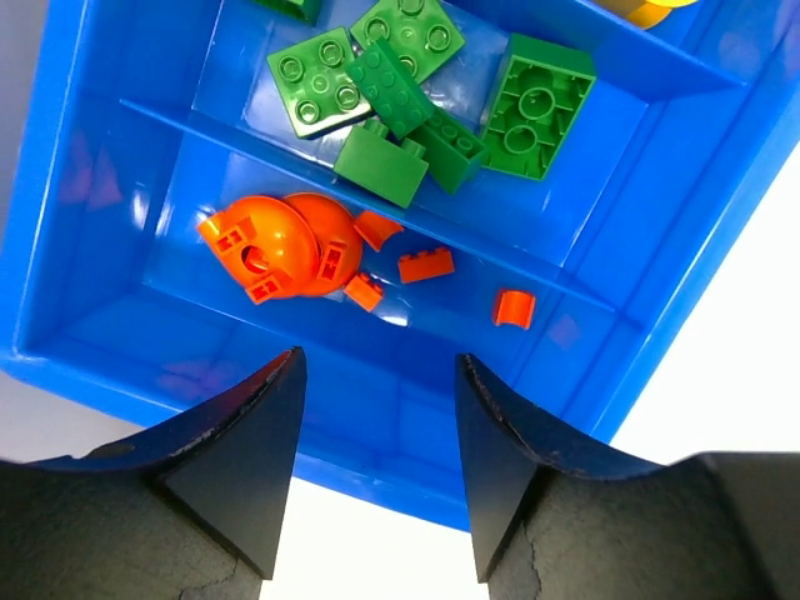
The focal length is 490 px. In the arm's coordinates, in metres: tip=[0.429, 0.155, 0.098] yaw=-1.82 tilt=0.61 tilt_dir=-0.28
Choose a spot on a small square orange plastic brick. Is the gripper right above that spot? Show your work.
Small square orange plastic brick: at (363, 290)
Spot straight below the gripper: (384, 294)
Offset right in the image ≈ -0.009 m
Offset up in the image ≈ 0.003 m
Image right, in the arm's axes = (cos(yaw), sin(yaw)) = (cos(-1.82), sin(-1.82)) = (-0.247, -0.969)
Image up, in the arm's axes = (-sin(yaw), cos(yaw)) = (0.969, -0.247)
Move = offset right × image right + offset up × image up = -0.009 × (-0.247, -0.969) + 0.003 × (0.969, -0.247) = (0.005, 0.008) m
New position = tip + move = (0.429, 0.155) + (0.005, 0.008) = (0.434, 0.163) m
Length of the move = √(0.005² + 0.008²) = 0.009 m
Lined up (within 0.02 m)? 0.009 < 0.02, so yes
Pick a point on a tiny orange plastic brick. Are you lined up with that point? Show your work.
Tiny orange plastic brick: at (515, 305)
Spot straight below the gripper: (384, 294)
Offset right in the image ≈ 0.061 m
Offset up in the image ≈ -0.005 m
Image right, in the arm's axes = (cos(yaw), sin(yaw)) = (cos(-1.82), sin(-1.82)) = (-0.247, -0.969)
Image up, in the arm's axes = (-sin(yaw), cos(yaw)) = (0.969, -0.247)
Move = offset right × image right + offset up × image up = 0.061 × (-0.247, -0.969) + (-0.005) × (0.969, -0.247) = (-0.020, -0.058) m
New position = tip + move = (0.429, 0.155) + (-0.020, -0.058) = (0.409, 0.097) m
Length of the move = √((-0.020)² + (-0.058)²) = 0.061 m
Lined up (within 0.02 m)? 0.061 ≥ 0.02, so no
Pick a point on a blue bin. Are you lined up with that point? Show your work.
Blue bin: at (84, 275)
Spot straight below the gripper: (384, 294)
Offset right in the image ≈ -0.104 m
Offset up in the image ≈ 0.020 m
Image right, in the arm's axes = (cos(yaw), sin(yaw)) = (cos(-1.82), sin(-1.82)) = (-0.247, -0.969)
Image up, in the arm's axes = (-sin(yaw), cos(yaw)) = (0.969, -0.247)
Move = offset right × image right + offset up × image up = -0.104 × (-0.247, -0.969) + 0.020 × (0.969, -0.247) = (0.045, 0.096) m
New position = tip + move = (0.429, 0.155) + (0.045, 0.096) = (0.474, 0.251) m
Length of the move = √(0.045² + 0.096²) = 0.106 m
Lined up (within 0.02 m)? 0.106 ≥ 0.02, so no
